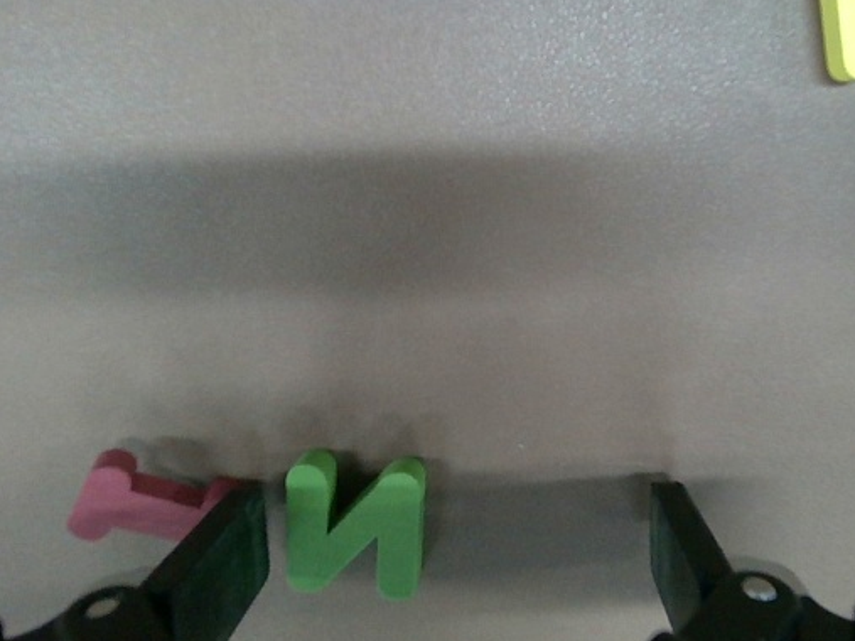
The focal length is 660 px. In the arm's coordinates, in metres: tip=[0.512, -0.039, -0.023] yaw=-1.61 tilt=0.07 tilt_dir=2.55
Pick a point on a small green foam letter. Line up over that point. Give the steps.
Small green foam letter: pixel (385, 517)
Going straight down, the gripper lands at: (459, 496)
Offset right in the picture ≈ -0.014 m
Offset up in the picture ≈ 0.008 m (measured parallel to the ground, though from here the point appears below the landing spot)
Picture right, in the arm's axes = (cos(yaw), sin(yaw)) = (cos(-1.61), sin(-1.61)) = (-0.039, -0.999)
Picture up, in the arm's axes = (-sin(yaw), cos(yaw)) = (0.999, -0.039)
Move = offset right · picture right + offset up · picture up = -0.014 · (-0.039, -0.999) + 0.008 · (0.999, -0.039) = (0.009, 0.014) m
New position = tip + move = (0.512, -0.039) + (0.009, 0.014) = (0.521, -0.025) m
Length of the move = √(0.009² + 0.014²) = 0.017 m
Lined up before the move (within 0.02 m)? 0.017 < 0.02, so yes
